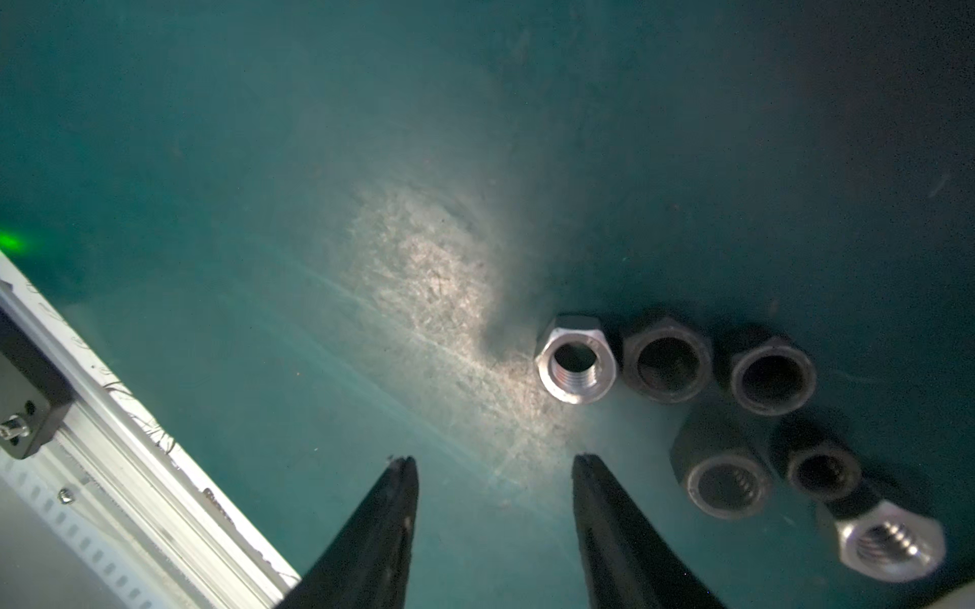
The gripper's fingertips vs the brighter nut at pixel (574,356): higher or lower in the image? The gripper's fingertips are lower in the image.
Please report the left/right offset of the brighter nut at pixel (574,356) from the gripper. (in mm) My estimate is 29 mm right.
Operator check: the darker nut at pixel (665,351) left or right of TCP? Hmm, right.
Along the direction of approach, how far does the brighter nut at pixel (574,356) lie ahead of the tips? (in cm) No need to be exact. Something like 3 cm.
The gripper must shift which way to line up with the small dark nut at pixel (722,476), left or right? Going by the photo, right.
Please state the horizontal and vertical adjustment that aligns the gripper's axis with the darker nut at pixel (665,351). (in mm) It's 55 mm right and 27 mm up in the gripper's frame.
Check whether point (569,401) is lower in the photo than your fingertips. Nope.
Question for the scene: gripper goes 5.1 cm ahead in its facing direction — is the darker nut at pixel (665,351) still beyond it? Nope
